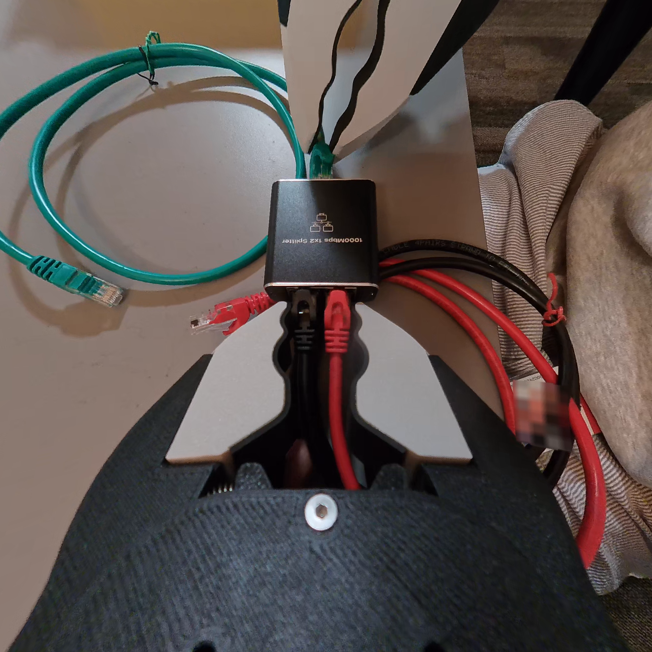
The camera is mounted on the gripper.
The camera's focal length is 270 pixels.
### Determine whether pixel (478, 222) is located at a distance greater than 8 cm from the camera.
Yes

